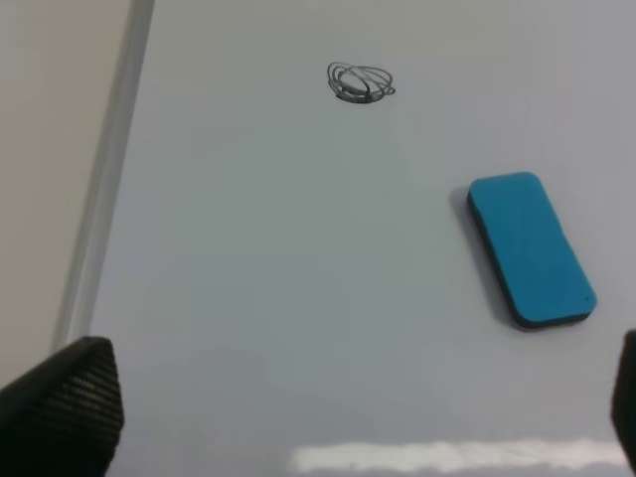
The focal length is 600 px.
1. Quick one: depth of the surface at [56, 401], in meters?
about 0.089 m
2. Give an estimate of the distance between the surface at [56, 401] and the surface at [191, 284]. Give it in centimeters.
about 39.1 cm
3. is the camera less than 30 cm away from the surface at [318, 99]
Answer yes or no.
no
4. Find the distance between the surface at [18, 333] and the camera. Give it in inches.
about 18.0 in
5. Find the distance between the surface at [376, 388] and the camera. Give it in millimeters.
about 427 mm
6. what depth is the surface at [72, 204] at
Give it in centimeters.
about 53.2 cm
